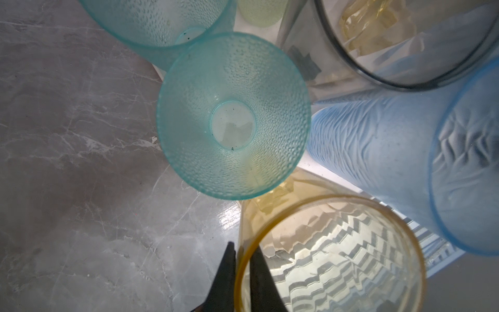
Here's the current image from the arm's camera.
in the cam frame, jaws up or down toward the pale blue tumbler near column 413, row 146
up
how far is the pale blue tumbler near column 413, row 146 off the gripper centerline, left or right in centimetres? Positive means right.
7.5
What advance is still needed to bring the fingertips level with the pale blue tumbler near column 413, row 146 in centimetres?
0.7
